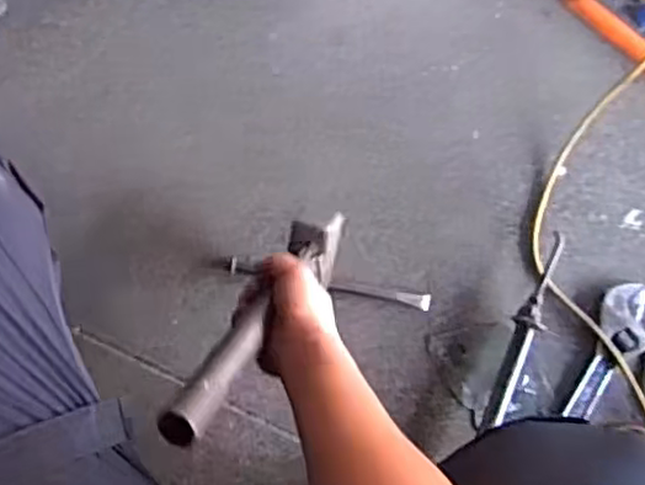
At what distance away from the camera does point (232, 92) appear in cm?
92.5

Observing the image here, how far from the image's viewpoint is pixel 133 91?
0.92 m

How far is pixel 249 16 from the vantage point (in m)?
0.92

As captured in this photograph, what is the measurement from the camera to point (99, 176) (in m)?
0.92

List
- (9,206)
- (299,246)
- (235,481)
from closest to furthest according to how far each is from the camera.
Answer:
(9,206) < (299,246) < (235,481)

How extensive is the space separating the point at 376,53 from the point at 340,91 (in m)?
0.06

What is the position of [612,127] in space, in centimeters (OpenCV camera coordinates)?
(34.9, -13.9, 94.8)

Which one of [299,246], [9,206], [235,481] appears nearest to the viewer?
[9,206]

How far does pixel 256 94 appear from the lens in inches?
36.53

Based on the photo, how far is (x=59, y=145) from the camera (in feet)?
3.00

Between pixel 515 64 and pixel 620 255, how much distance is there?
0.846ft

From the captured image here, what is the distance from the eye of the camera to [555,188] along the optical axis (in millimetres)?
933

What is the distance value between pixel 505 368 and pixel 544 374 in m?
0.05

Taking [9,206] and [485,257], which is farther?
[485,257]

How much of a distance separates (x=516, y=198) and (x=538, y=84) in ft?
0.47

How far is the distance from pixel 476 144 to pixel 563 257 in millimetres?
168

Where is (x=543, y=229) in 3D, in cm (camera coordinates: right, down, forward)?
(25.6, -1.5, 91.2)

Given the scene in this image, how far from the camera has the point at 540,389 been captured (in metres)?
0.91

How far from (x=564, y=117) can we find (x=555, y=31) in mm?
105

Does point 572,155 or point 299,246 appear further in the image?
point 572,155

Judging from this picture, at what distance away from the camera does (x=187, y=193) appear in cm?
92.1

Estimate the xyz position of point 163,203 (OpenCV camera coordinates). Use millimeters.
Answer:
(-187, -45, 920)
